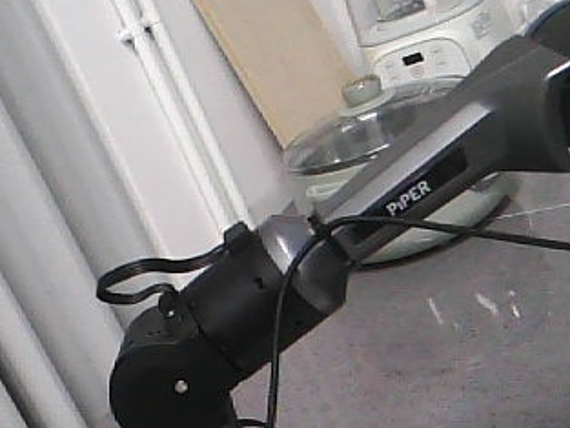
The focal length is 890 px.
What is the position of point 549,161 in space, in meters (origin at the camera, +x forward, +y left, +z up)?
(0.383, -0.107, 0.021)

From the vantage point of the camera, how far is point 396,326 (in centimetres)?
90.5

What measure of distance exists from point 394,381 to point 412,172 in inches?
17.21

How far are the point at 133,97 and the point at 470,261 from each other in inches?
18.40

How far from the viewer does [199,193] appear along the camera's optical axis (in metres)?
1.219

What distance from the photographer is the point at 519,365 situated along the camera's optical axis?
76.1cm

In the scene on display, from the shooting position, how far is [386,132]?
1038 millimetres

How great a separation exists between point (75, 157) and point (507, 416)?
58.0cm

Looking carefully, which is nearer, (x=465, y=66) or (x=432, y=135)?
(x=432, y=135)

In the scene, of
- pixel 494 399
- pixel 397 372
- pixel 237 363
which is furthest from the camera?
pixel 397 372

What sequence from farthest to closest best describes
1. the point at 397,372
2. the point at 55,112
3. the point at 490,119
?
the point at 55,112 > the point at 397,372 > the point at 490,119

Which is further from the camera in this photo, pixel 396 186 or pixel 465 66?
pixel 465 66

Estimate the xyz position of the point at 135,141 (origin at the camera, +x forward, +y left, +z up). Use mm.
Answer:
(1128, 190, 93)

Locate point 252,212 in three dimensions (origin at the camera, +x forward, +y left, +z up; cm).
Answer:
(130.9, 4.8, 0.3)

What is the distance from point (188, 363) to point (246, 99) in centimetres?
95.7

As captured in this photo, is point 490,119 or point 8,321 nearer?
point 490,119

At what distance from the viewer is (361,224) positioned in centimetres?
42.2

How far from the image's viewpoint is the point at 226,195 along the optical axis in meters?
1.250

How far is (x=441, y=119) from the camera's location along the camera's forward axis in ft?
1.348

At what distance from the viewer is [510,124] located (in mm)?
391

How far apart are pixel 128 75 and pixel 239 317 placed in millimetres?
765

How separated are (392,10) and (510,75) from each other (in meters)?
1.037

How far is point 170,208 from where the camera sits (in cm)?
116.0
